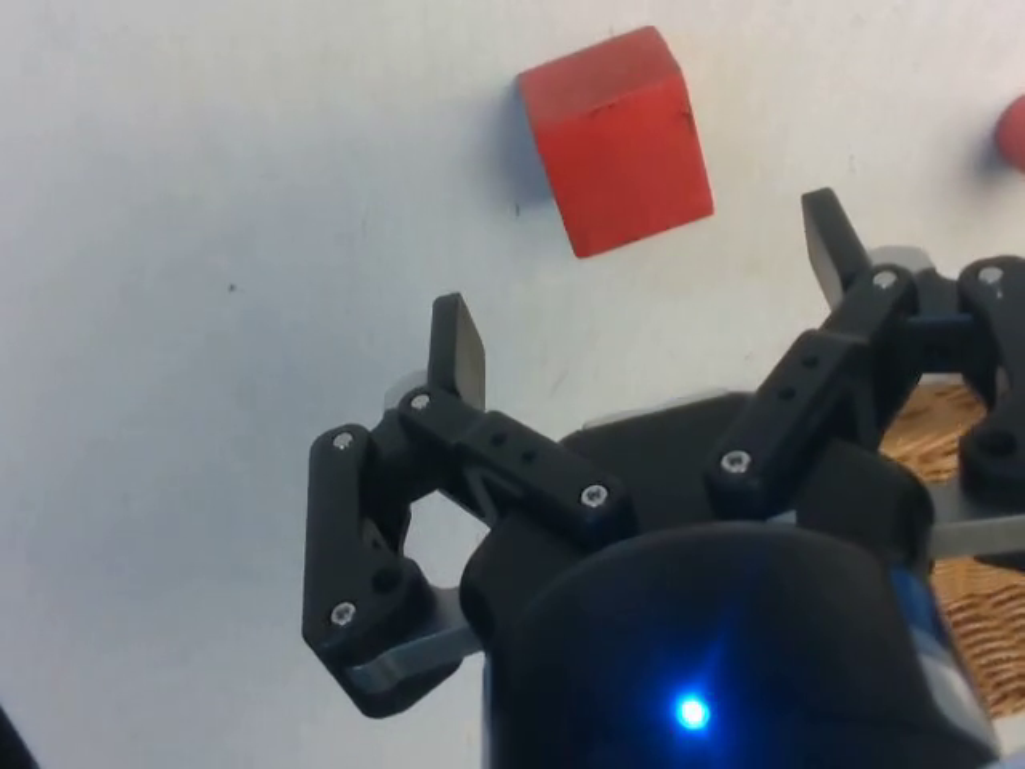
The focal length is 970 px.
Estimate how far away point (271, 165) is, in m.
0.349
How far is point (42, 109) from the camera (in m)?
0.331
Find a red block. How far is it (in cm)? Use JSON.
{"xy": [610, 112], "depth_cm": 28.8}
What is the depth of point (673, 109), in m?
0.289
